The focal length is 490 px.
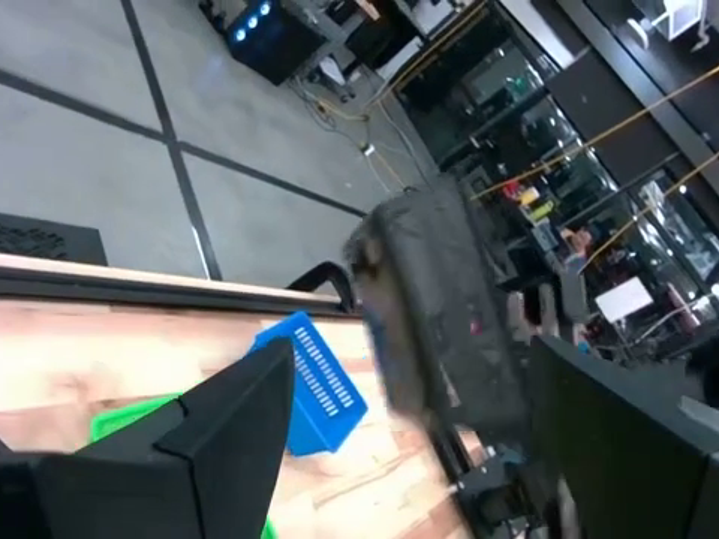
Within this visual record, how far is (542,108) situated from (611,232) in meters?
1.316

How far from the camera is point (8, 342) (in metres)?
0.382

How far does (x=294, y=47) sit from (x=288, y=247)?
163.2cm

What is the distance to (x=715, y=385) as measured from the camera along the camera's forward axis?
27.4cm

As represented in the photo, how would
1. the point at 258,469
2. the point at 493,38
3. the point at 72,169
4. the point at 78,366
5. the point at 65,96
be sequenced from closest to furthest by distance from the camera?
the point at 258,469 → the point at 78,366 → the point at 72,169 → the point at 65,96 → the point at 493,38

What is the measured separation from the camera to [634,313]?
272.4cm

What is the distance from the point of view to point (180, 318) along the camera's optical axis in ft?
1.747

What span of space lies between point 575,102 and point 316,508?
15.848ft

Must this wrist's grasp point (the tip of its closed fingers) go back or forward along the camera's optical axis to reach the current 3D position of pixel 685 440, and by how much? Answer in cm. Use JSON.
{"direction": "back", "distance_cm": 4.9}

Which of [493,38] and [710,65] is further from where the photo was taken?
[493,38]

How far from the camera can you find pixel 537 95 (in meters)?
4.559

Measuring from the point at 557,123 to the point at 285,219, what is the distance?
310.9 cm

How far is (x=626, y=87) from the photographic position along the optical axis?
169.82 inches

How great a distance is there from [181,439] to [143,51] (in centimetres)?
281.5

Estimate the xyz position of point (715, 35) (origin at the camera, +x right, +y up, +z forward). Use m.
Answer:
(2.997, 1.975, 4.016)

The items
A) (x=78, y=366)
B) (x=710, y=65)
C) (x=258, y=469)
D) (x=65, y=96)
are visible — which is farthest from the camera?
(x=710, y=65)

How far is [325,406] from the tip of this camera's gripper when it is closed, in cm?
52.9

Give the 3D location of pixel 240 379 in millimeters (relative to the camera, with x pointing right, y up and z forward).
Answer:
(-20, -18, 81)

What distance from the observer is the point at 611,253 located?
4268 millimetres

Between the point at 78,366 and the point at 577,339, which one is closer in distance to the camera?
the point at 577,339

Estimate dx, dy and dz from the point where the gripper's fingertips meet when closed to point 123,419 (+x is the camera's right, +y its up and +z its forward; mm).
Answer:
(-198, -99, 273)

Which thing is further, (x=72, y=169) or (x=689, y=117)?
(x=689, y=117)

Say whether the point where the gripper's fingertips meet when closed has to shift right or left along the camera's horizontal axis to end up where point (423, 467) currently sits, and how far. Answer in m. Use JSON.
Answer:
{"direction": "right", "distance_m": 0.086}

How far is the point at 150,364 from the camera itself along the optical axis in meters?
0.470

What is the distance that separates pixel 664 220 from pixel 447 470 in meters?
4.260

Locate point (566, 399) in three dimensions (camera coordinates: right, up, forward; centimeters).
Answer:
(3.8, -2.4, 8.9)

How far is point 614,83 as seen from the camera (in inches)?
171.44
